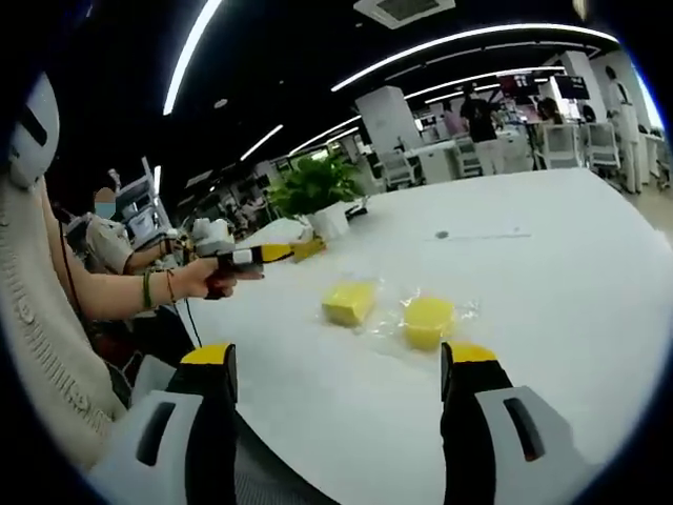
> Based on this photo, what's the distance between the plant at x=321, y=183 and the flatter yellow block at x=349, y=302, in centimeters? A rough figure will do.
The distance is about 51 cm.
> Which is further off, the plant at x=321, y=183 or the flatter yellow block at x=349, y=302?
The plant sits farther back.
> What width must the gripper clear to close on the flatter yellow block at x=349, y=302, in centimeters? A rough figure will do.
About 9 cm.
